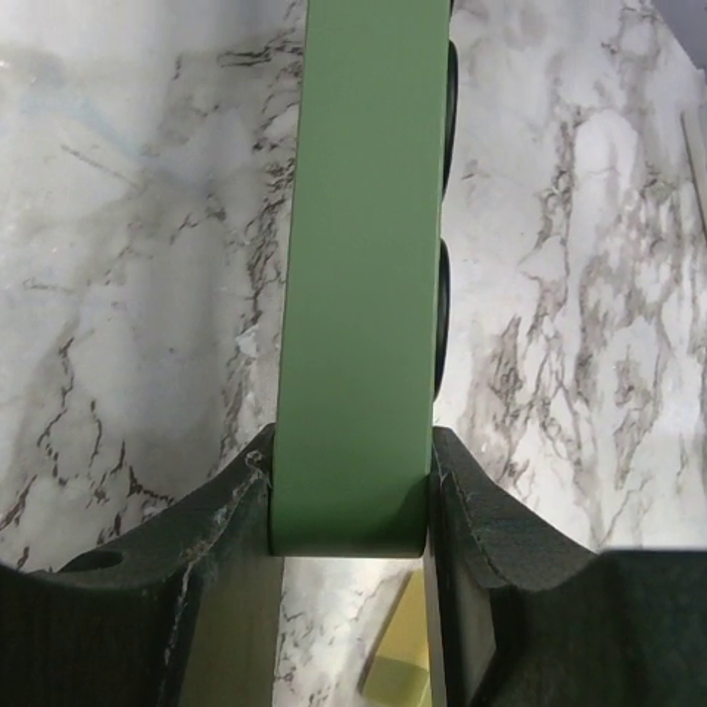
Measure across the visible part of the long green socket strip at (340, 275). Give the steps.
Real size ≈ 2.8 cm
Edges: (287, 272), (437, 282)
Apparent size = √((437 - 287)² + (282 - 272)²) = 150 px
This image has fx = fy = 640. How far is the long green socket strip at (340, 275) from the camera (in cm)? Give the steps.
Distance from the camera = focal length × real size / apparent size = 640 × 2.8 / 150 = 11.9 cm
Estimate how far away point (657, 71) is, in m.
0.416
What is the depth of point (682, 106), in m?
0.431
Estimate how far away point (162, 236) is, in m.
0.185
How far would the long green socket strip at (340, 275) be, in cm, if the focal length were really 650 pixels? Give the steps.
Distance from the camera = focal length × real size / apparent size = 650 × 2.8 / 150 = 12.1 cm
